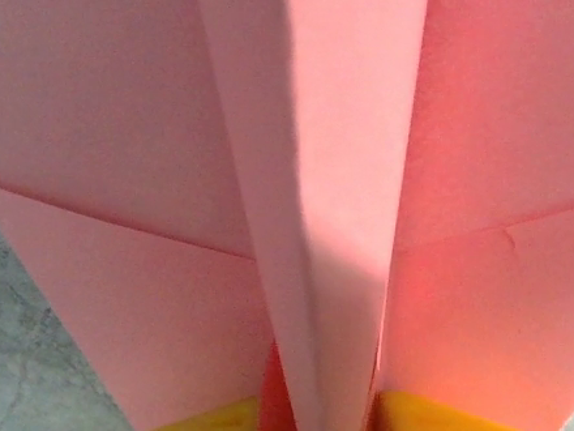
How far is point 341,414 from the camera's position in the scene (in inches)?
2.81

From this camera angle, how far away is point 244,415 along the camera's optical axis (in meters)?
0.079

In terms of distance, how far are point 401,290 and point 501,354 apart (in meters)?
0.023

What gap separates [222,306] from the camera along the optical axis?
0.281 ft

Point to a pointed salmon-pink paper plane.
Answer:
[325, 175]

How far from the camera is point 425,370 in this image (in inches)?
3.50

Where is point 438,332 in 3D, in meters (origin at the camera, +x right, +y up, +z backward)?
(0.027, -0.020, -0.088)

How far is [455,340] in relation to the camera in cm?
8.8

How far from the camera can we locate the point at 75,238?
0.277ft

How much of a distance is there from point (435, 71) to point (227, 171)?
0.118 ft

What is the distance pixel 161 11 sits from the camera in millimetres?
77

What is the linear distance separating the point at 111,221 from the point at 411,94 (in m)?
0.052

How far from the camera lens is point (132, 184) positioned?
0.269 ft

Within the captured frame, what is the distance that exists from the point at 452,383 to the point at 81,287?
0.066 metres

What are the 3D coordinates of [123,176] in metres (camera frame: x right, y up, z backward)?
(-0.026, 0.006, -0.082)
